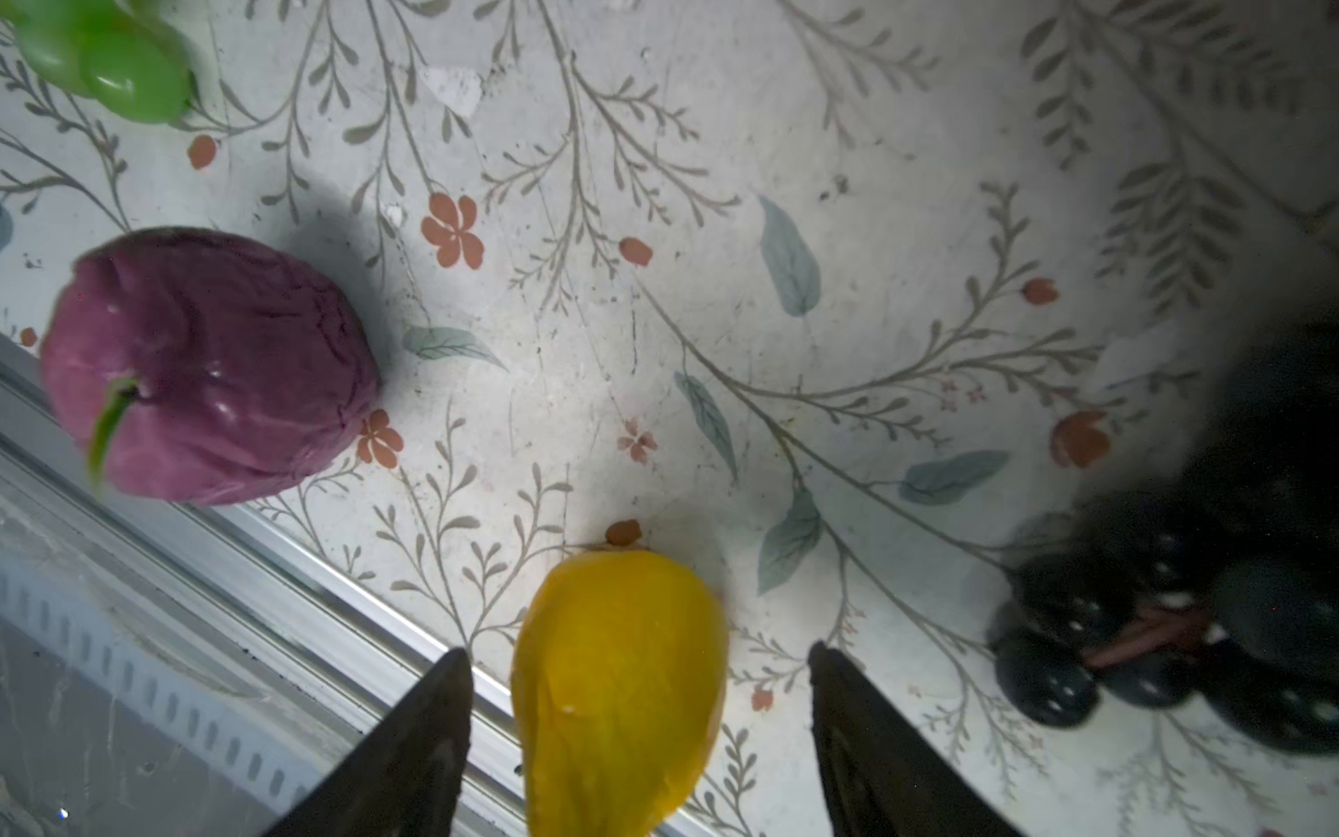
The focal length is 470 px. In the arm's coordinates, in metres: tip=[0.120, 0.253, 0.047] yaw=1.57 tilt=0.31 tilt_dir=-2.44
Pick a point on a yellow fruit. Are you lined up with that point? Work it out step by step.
Yellow fruit: at (622, 682)
Spot straight below the gripper: (651, 678)
Error right in the image ≈ -0.005 m
Error up in the image ≈ 0.002 m
Image right, in the arm's axes = (cos(yaw), sin(yaw)) = (cos(1.57), sin(1.57)) = (0.001, 1.000)
Image up, in the arm's axes = (-sin(yaw), cos(yaw)) = (-1.000, 0.001)
Move = error right × image right + error up × image up = -0.005 × (0.001, 1.000) + 0.002 × (-1.000, 0.001) = (-0.002, -0.005) m
New position = tip + move = (0.120, 0.253) + (-0.002, -0.005) = (0.118, 0.248) m
Distance to move = √((-0.002)² + (-0.005)²) = 0.005 m
Lined up (within 0.02 m)? 0.005 < 0.02, so yes
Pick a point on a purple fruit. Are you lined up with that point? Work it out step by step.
Purple fruit: at (210, 363)
Spot straight below the gripper: (651, 678)
Error right in the image ≈ -0.089 m
Error up in the image ≈ 0.057 m
Image right, in the arm's axes = (cos(yaw), sin(yaw)) = (cos(1.57), sin(1.57)) = (0.001, 1.000)
Image up, in the arm's axes = (-sin(yaw), cos(yaw)) = (-1.000, 0.001)
Move = error right × image right + error up × image up = -0.089 × (0.001, 1.000) + 0.057 × (-1.000, 0.001) = (-0.057, -0.089) m
New position = tip + move = (0.120, 0.253) + (-0.057, -0.089) = (0.063, 0.164) m
Distance to move = √((-0.057)² + (-0.089)²) = 0.106 m
Lined up (within 0.02 m)? 0.106 ≥ 0.02, so no
